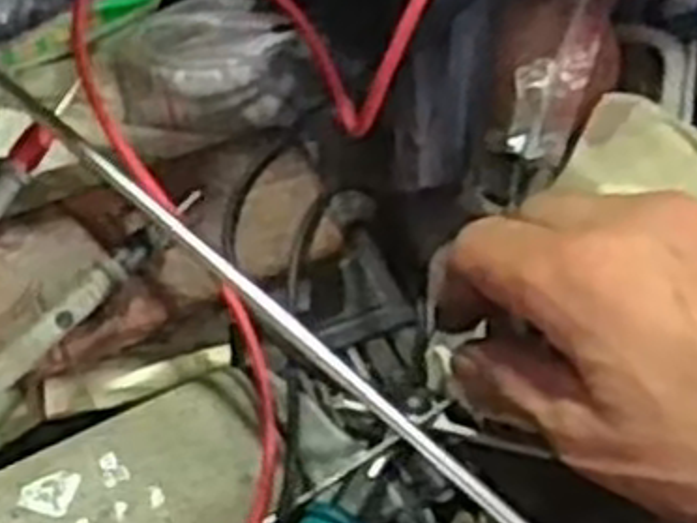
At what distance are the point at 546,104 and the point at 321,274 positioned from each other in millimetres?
90

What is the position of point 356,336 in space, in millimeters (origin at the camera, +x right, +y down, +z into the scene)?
(2, 26, 474)

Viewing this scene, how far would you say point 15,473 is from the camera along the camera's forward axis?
420 millimetres

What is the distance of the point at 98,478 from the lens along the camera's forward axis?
420mm

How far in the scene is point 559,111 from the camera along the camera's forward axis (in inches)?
18.18

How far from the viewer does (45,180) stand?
454mm

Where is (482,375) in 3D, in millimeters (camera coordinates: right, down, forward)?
(40, 35, 428)

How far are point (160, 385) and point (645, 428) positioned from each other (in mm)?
156

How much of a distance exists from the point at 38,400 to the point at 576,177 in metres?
0.194

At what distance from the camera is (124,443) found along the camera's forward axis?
43.0cm

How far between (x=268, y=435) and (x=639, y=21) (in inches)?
7.75

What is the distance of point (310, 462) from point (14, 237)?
12.3 cm

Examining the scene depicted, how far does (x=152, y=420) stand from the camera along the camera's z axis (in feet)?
1.423

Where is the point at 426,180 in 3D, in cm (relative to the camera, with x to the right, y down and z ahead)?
(2.4, -2.5, 45.3)

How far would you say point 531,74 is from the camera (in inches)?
18.25

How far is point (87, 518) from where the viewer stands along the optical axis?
414 mm

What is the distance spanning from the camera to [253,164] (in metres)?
0.456
